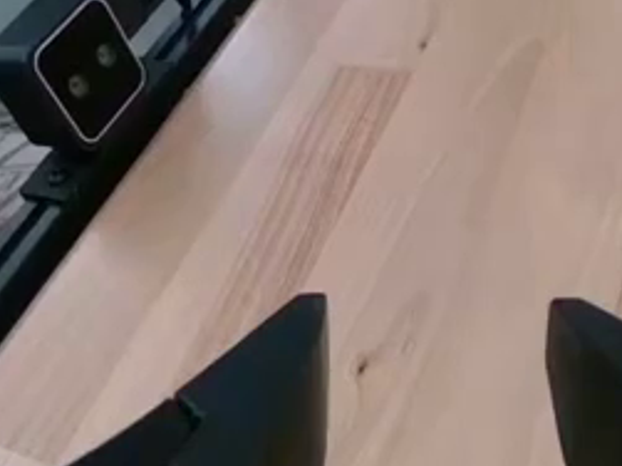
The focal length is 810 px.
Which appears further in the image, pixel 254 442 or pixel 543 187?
pixel 543 187

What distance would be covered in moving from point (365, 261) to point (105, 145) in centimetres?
11.5

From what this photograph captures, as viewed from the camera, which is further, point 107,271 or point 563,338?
point 107,271

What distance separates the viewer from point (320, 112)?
30.2 cm

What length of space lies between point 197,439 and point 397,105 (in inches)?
9.32

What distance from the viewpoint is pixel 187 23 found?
357mm

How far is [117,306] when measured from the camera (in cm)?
26.4

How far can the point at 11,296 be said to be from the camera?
277 mm

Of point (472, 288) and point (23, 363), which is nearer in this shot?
point (472, 288)

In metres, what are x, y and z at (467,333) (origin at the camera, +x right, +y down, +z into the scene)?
(0.044, 0.028, 0.225)

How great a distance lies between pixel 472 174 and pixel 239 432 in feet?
0.671

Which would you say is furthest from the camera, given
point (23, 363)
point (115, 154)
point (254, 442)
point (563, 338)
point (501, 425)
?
point (115, 154)

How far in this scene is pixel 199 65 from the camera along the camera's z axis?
13.60 inches

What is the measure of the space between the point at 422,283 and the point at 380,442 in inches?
2.00

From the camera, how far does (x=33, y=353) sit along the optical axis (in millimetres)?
262

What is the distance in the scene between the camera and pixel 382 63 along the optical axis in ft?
1.022

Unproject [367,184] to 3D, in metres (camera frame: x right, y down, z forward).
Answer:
(0.020, -0.016, 0.272)

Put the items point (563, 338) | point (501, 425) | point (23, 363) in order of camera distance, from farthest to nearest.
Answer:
point (23, 363) > point (501, 425) > point (563, 338)

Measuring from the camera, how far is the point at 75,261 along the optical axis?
0.283 m

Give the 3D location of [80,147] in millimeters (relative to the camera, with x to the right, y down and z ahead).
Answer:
(-83, -31, 298)

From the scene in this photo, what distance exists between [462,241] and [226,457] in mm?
188

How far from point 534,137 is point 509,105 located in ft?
0.062

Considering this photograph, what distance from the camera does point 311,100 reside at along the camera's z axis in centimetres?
30.8
